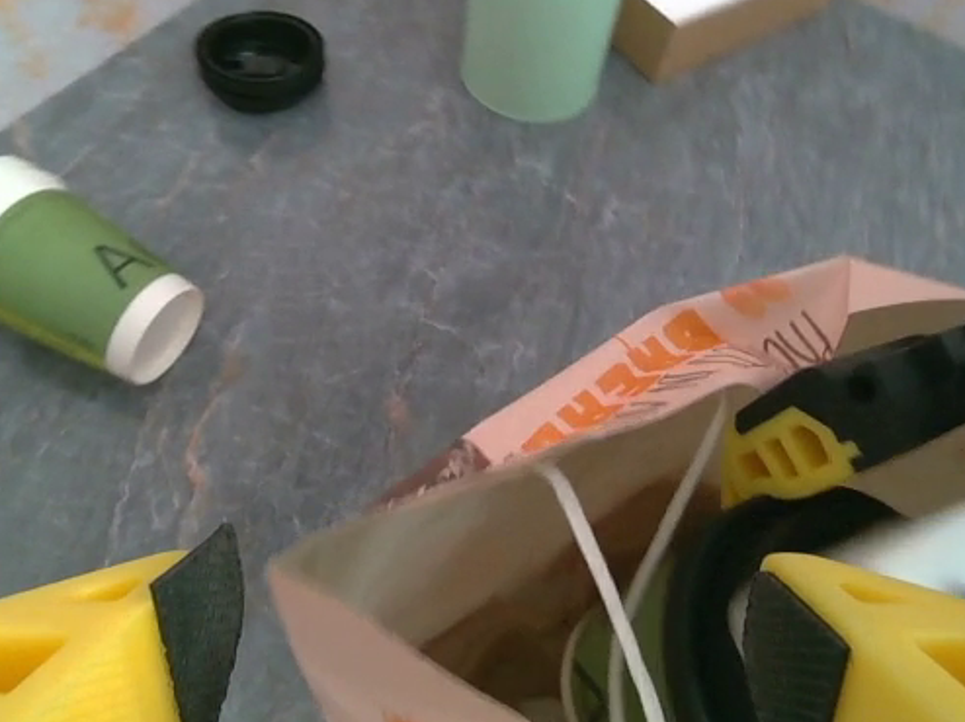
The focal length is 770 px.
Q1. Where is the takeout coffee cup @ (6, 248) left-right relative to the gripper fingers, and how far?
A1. From here, 24.5 centimeters left.

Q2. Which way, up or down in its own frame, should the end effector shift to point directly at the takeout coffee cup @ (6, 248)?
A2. Go down.

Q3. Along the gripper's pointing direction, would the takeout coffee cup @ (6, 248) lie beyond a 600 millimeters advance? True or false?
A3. false

